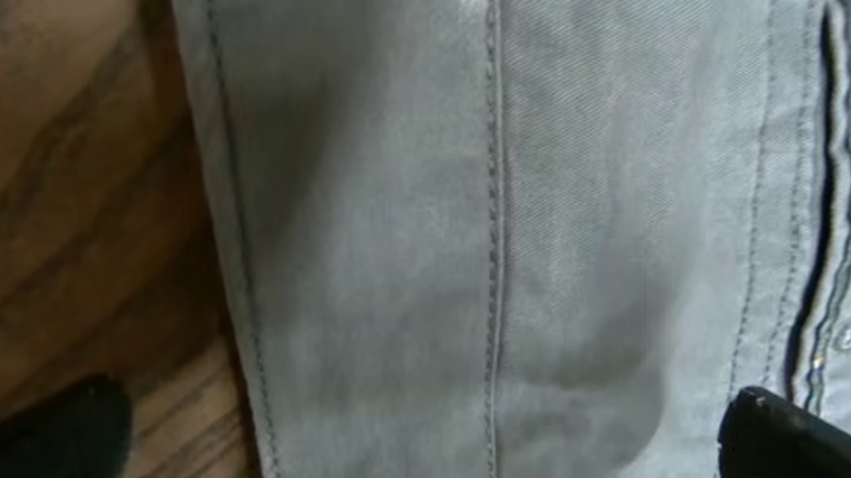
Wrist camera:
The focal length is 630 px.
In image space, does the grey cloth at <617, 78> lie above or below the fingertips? In the image, the grey cloth at <617, 78> is above the fingertips.
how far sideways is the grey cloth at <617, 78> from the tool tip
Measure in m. About 0.034 metres to the right, I think.
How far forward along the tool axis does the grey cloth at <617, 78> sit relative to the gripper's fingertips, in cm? About 3.9 centimetres.
